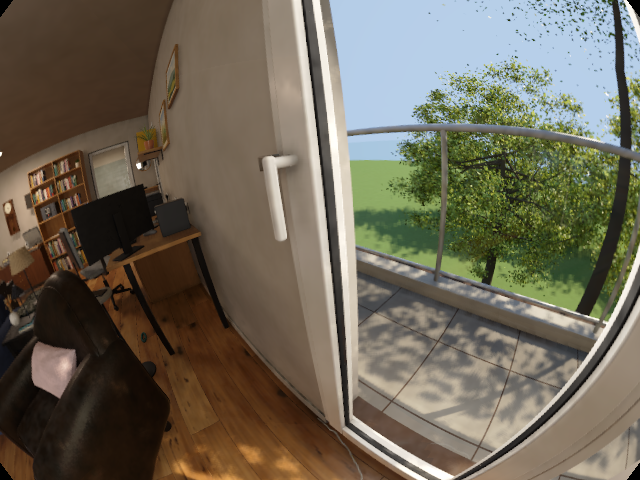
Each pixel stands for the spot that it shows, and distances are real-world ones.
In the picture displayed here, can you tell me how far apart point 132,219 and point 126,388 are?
0.95m

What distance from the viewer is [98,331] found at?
0.57m

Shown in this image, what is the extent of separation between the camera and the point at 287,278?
59.7 cm

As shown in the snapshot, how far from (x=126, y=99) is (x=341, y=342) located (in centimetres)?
406.9

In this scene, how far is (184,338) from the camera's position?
1417 mm

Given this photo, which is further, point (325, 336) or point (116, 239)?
point (116, 239)

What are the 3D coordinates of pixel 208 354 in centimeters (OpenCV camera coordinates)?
(-72.5, 74.5, 128.5)

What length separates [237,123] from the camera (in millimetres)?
538

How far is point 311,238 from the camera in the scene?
40.4 centimetres

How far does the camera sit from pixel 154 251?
108.0 centimetres

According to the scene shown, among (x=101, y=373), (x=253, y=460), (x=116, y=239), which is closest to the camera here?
(x=101, y=373)

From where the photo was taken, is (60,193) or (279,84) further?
(60,193)

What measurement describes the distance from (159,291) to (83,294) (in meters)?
1.41

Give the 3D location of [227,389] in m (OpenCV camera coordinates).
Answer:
(-0.508, 0.821, 1.039)

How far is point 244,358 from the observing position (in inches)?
49.63

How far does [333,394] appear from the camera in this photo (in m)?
0.59

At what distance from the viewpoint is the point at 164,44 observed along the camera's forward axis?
3.714 ft

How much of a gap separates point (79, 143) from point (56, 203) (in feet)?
3.92

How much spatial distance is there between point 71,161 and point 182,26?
425.9 cm

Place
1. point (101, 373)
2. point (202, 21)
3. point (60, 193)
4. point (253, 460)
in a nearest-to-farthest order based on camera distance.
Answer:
point (101, 373)
point (202, 21)
point (253, 460)
point (60, 193)

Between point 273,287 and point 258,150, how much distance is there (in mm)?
399

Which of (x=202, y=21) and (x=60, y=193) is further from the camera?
(x=60, y=193)

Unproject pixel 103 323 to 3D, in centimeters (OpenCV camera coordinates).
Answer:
(-85.9, 33.1, 60.7)
